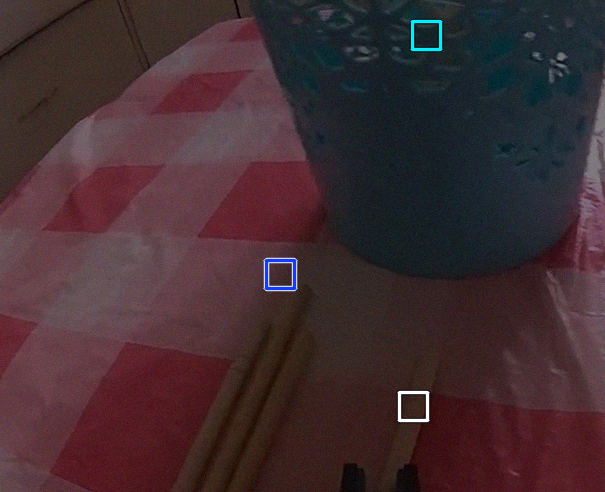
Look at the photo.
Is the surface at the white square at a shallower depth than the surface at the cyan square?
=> No
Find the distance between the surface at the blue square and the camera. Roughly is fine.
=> 195 mm
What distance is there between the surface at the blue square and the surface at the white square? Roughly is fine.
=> 76 mm
